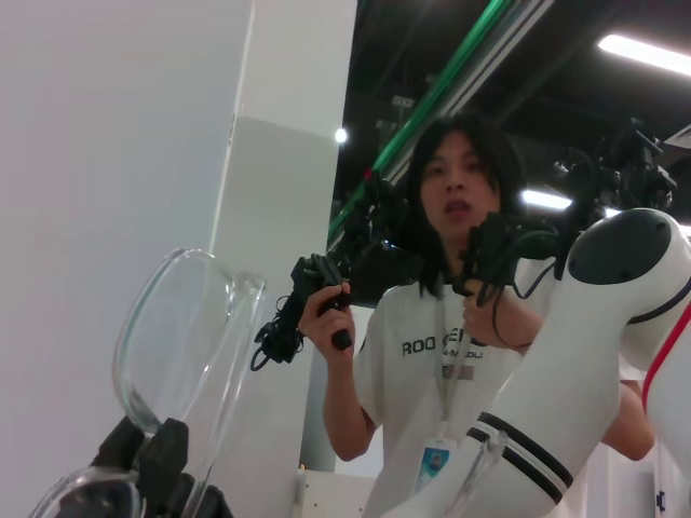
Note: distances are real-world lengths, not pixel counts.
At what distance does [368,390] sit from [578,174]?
510 mm

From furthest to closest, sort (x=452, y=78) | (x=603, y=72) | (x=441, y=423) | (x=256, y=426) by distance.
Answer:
(x=603, y=72)
(x=452, y=78)
(x=256, y=426)
(x=441, y=423)

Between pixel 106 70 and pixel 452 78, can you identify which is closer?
pixel 106 70

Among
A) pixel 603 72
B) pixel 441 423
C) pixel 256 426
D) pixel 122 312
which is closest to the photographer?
pixel 122 312

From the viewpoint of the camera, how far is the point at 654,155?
106.9 cm

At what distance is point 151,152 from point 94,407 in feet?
1.02

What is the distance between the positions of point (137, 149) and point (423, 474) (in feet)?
2.03

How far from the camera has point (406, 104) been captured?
4907 mm

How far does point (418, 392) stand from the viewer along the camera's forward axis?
1077 millimetres

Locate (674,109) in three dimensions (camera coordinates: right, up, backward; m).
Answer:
(2.265, 1.034, -4.476)

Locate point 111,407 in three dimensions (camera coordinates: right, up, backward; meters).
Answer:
(-0.249, -0.160, -0.731)

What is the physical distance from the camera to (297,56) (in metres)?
2.08

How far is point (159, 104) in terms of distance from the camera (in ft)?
2.74

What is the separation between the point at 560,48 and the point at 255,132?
8.475 feet

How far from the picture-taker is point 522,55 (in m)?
4.11

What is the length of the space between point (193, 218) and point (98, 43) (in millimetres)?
248

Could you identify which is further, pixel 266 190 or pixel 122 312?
pixel 266 190

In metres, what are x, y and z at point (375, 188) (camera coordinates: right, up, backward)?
(0.073, 0.147, -1.293)

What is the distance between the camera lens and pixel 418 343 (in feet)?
3.65

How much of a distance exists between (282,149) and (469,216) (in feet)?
3.25

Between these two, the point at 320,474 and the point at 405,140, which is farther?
the point at 405,140

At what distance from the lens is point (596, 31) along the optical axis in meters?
3.62

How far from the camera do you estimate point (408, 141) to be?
13.592ft
